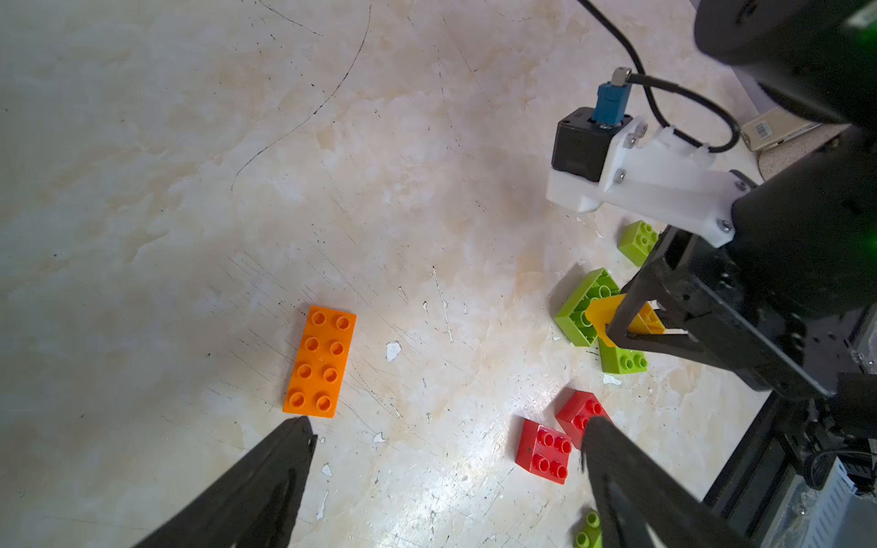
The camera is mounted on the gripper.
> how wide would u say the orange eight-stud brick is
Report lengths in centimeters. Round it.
3cm.
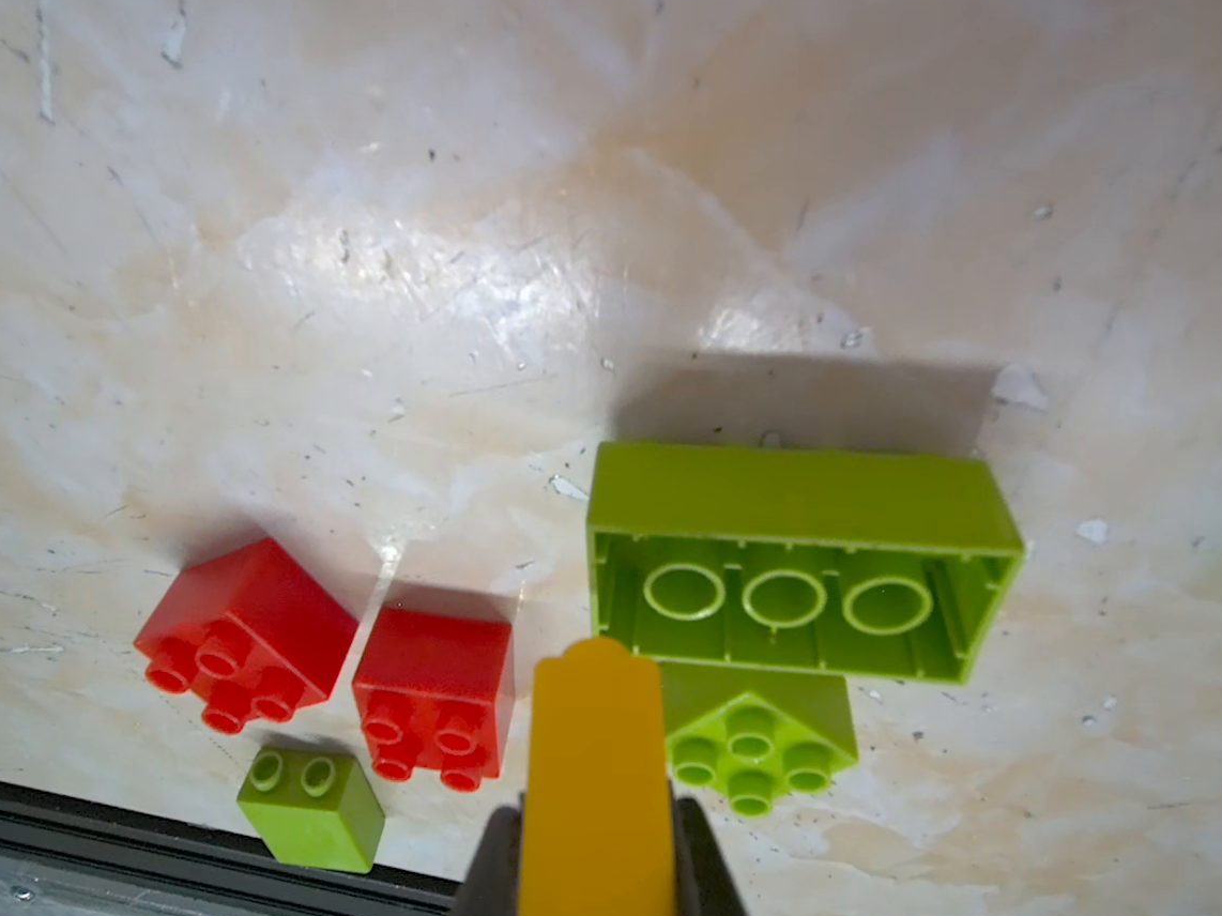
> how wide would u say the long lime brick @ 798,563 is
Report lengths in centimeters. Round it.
4cm.
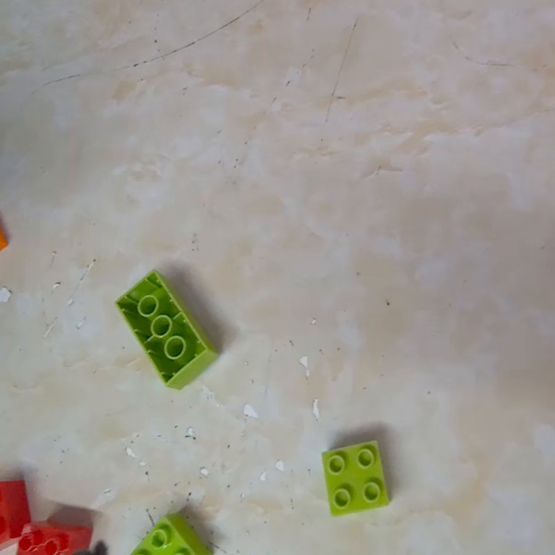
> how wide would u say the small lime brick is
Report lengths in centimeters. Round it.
3cm.
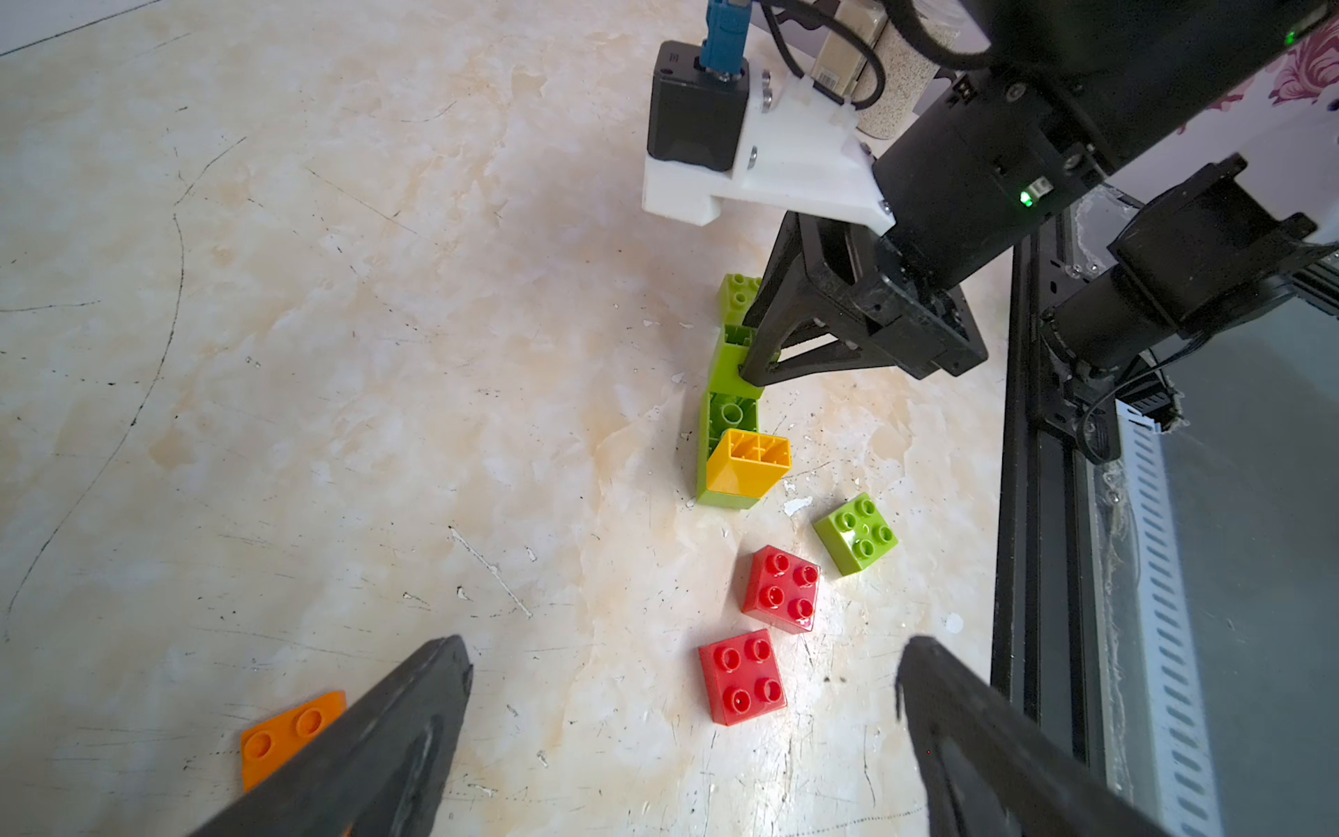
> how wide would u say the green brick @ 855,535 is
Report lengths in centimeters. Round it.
4cm.
